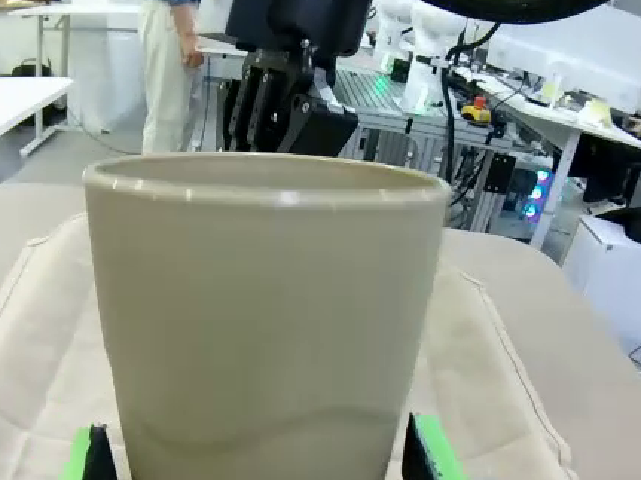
* **point (513,225) to point (555,88) depth separation:** 1.09 metres
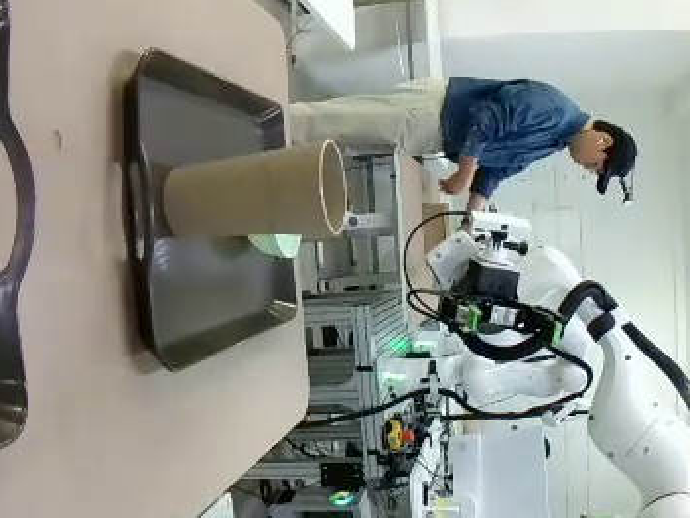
* **point (533,119) to point (227,64) depth separation:** 1.52 metres
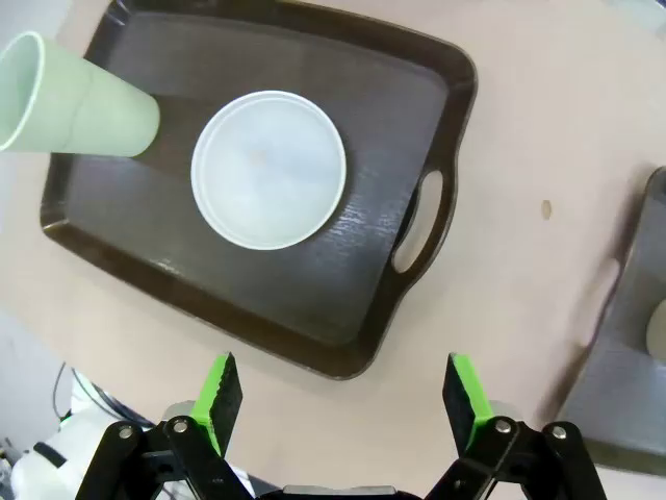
* **point (53,250) to point (244,133) depth separation:** 0.09 metres
